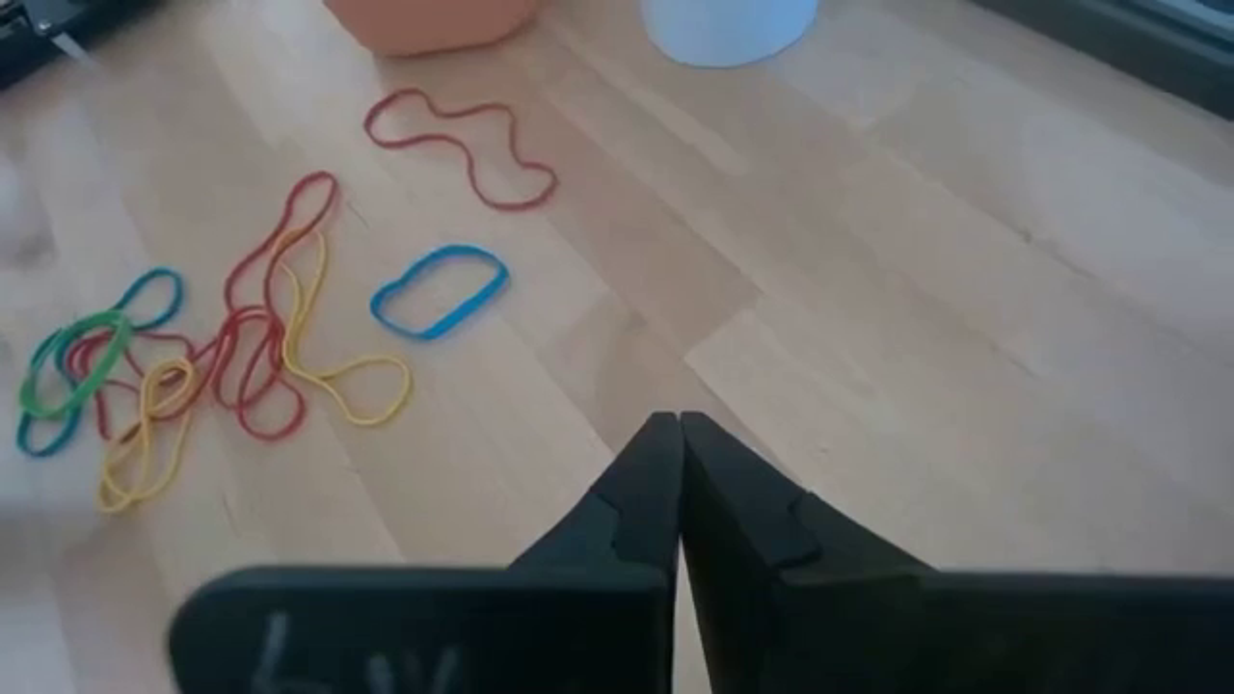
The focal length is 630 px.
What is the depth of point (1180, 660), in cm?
3.5
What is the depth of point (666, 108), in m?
0.332
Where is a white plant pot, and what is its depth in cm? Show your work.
Location: (708, 31)
Opposite edges: (648, 33), (803, 33)
Span in pixels = 803 - 648 = 155 px
Actual span ~ 8.2 cm
Depth = focal length * actual span / span in pixels = 630 * 8.2 / 155 = 33.3 cm
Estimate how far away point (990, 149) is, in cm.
28.1
